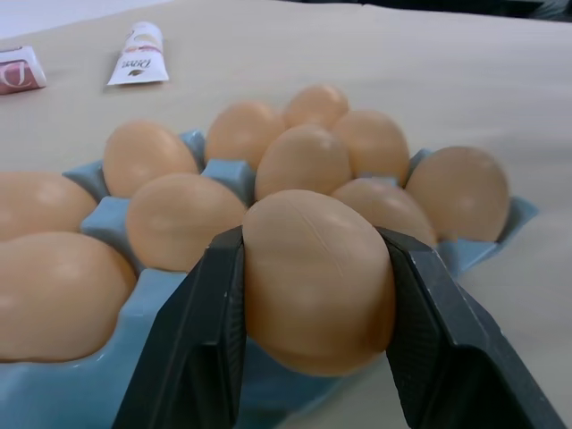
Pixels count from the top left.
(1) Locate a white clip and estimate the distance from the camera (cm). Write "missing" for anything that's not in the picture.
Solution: missing
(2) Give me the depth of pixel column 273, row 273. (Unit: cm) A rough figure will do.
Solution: about 8cm
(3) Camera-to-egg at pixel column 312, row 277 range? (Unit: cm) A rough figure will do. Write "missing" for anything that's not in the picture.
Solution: about 8cm
